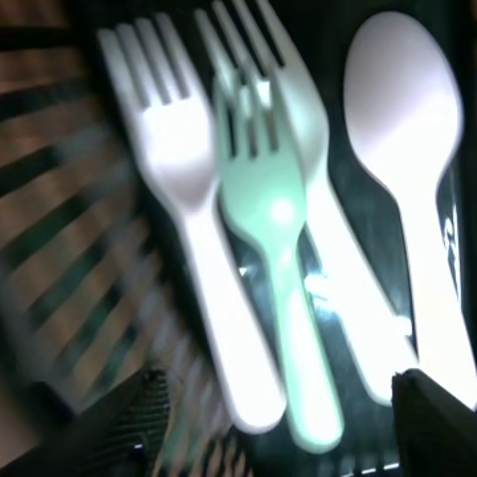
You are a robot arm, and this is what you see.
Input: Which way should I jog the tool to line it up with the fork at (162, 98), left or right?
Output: It's left for the fork at (162, 98).
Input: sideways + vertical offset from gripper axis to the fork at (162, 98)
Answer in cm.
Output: You'd move 3.3 centimeters left and 5.3 centimeters up.
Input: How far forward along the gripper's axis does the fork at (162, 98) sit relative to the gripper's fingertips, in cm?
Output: Looks like 6.5 centimeters.
